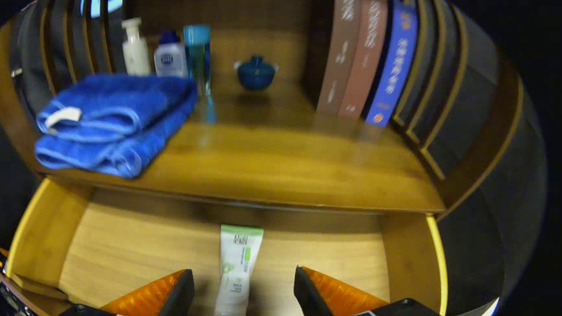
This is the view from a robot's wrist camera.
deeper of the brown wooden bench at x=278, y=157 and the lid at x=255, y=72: The lid
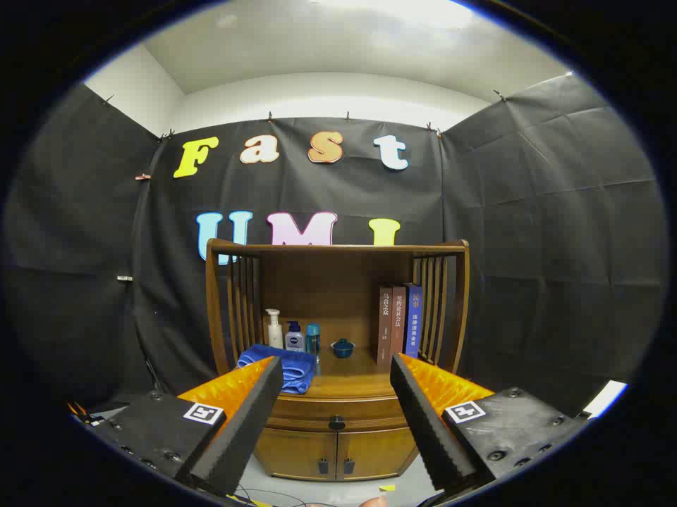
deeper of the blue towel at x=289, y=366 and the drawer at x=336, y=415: The blue towel
